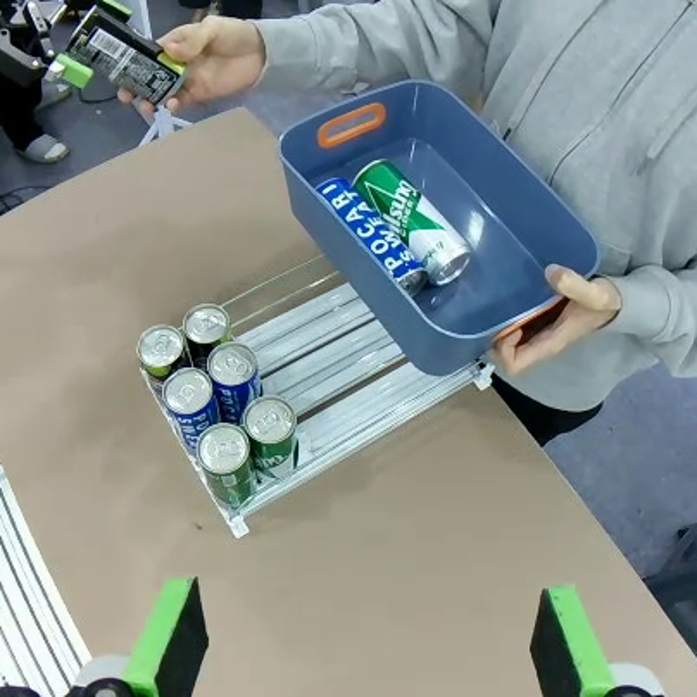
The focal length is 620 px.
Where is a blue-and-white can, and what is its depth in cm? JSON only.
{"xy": [357, 214], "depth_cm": 55.7}
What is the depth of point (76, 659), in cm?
74.1
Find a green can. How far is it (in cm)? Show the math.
Pixel: (270, 418)
Edge pixels: (251, 439), (296, 436)
Size in the image = √((296 − 251)² + (439 − 436)²) = 45 px
Real size ≈ 4.4 cm
Depth = focal length × real size ÷ size in the image = 620 × 4.4 ÷ 45 = 60.6 cm
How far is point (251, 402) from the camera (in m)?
0.611
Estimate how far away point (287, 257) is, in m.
0.859
